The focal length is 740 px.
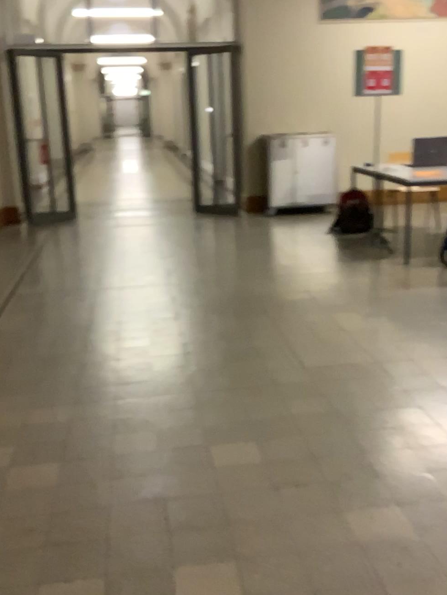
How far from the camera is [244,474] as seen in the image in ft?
9.15

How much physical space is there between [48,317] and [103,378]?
1231 millimetres

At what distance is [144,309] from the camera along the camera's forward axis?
4.97 m

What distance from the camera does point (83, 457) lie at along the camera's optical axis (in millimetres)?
2969

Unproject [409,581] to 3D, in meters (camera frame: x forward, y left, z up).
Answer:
(2.15, -0.54, -0.83)

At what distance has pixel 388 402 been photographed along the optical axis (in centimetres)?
340

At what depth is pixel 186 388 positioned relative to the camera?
3.64 m

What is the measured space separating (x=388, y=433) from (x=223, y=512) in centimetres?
90

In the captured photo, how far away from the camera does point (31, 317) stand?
16.1 feet

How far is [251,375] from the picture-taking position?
12.5 feet

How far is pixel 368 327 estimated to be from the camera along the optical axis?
4.49 metres

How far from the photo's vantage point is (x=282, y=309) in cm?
490

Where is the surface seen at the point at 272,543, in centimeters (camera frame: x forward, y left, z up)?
(236, -16, -79)

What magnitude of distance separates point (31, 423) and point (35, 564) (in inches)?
42.9

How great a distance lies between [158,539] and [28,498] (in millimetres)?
577

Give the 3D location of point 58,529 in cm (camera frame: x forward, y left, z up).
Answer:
(247, 55, -77)
